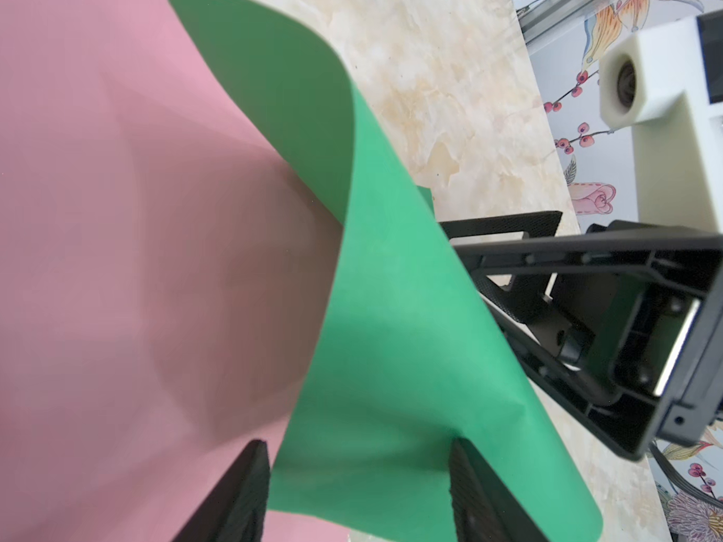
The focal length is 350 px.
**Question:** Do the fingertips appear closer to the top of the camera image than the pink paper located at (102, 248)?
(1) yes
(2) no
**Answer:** 2

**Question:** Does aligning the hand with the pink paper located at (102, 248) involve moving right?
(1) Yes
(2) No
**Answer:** 2

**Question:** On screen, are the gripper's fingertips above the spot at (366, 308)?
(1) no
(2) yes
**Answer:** 1

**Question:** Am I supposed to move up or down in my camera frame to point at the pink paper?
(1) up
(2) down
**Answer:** 1

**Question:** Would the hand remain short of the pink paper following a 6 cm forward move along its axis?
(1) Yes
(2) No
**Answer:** 2

